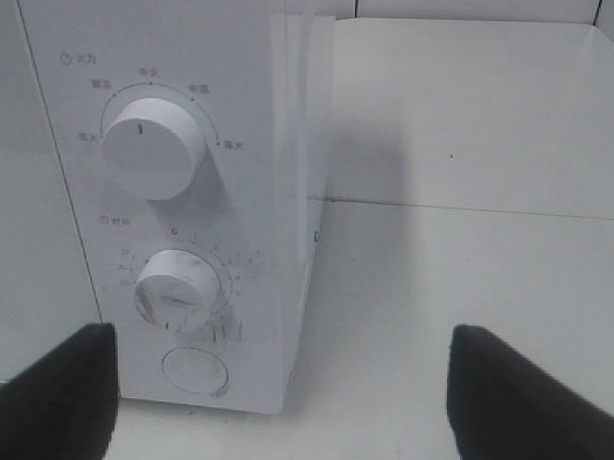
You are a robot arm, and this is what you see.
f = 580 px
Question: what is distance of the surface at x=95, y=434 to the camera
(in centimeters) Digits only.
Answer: 10.5

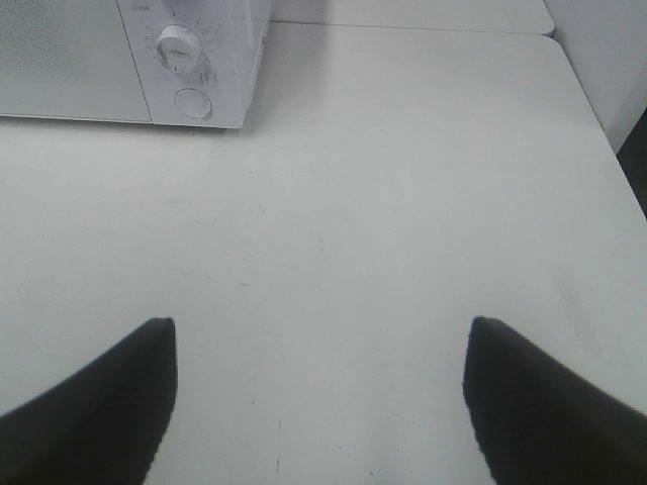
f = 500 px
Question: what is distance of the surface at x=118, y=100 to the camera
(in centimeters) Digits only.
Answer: 50.0

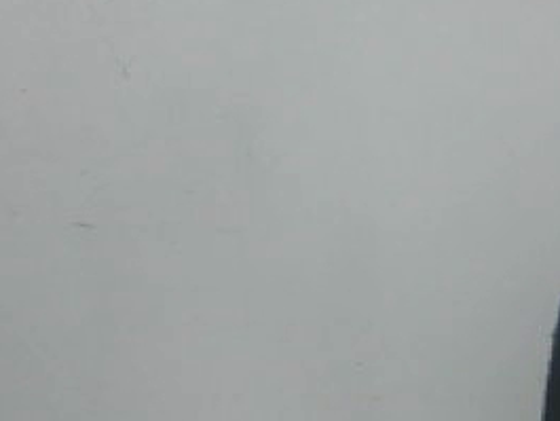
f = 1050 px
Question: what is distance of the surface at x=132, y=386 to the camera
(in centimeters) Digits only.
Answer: 38.5

